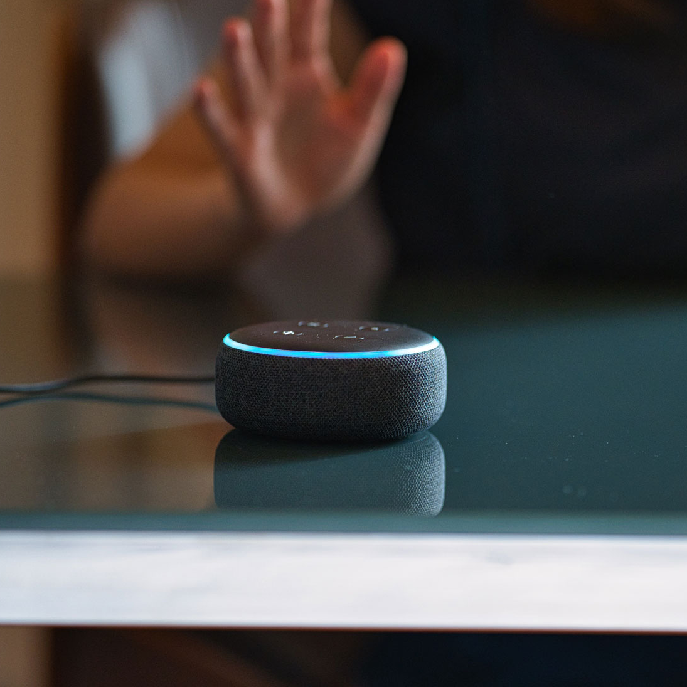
| nearer of the speaker fabric mesh grille at (x=331, y=396) and the point at (x=469, y=562) | The point at (x=469, y=562). |
| the blue light ring at (x=327, y=354) z-depth | 70cm. |
| the point at (x=71, y=529) vs the point at (x=399, y=418) nearer | The point at (x=71, y=529). |
| range to the point at (x=652, y=609) | 60cm. |
| measured distance the speaker fabric mesh grille at (x=331, y=396) to the blue light ring at (x=327, y=354) | 2cm. |
